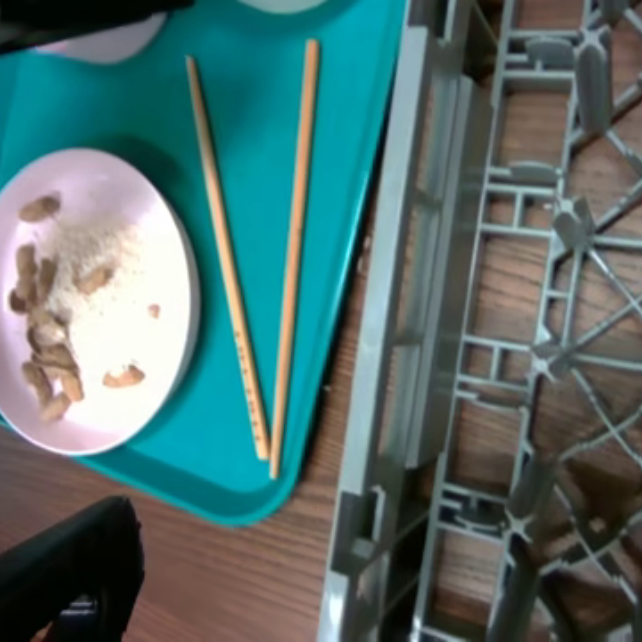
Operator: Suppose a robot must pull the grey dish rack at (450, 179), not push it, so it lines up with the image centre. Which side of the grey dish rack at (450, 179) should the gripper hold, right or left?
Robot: Left.
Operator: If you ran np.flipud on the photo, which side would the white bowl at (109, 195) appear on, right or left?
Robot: Left.
